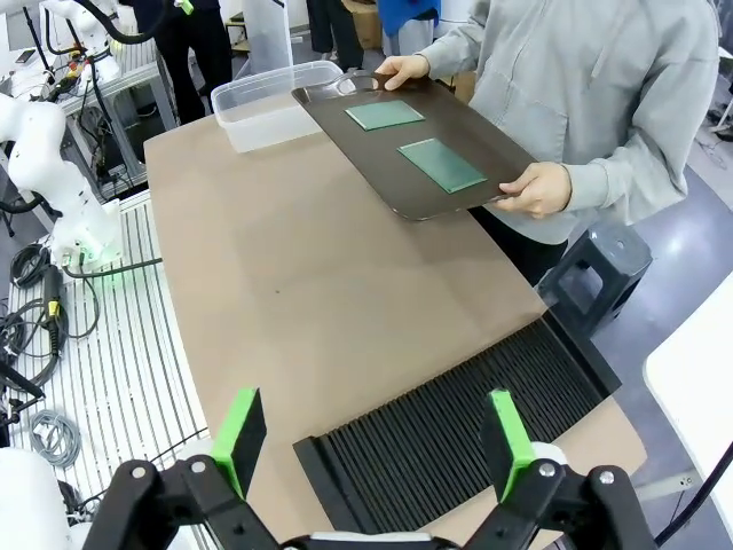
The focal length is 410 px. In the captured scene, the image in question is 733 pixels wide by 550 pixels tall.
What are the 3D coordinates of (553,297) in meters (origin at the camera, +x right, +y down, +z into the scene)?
(0.810, 0.059, 1.654)

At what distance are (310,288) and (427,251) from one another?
0.735 feet

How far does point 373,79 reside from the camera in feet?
2.41

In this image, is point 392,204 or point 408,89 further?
point 408,89

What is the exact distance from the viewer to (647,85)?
47.0cm

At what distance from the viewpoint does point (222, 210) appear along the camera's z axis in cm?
80.9

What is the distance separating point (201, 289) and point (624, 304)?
5.426 ft

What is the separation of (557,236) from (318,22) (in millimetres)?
2434

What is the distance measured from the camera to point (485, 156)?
0.61m

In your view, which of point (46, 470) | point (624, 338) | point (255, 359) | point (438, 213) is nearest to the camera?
point (46, 470)

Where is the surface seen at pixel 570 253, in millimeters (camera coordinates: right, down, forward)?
(813, -118, 1496)

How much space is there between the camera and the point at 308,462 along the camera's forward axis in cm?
50.0

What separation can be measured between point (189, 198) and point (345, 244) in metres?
0.37

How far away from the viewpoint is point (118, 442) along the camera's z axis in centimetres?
66.5

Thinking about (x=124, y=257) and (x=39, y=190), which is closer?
(x=39, y=190)

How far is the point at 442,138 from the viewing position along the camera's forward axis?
63.4cm

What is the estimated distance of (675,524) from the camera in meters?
1.05

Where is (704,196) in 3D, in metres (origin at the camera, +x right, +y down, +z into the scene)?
(2.386, -0.613, 2.143)

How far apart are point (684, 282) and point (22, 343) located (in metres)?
2.75

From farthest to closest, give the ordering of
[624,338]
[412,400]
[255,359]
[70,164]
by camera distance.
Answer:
[624,338]
[70,164]
[255,359]
[412,400]

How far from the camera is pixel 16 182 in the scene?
1.982ft

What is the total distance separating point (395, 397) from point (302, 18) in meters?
3.32

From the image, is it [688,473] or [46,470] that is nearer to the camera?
[46,470]
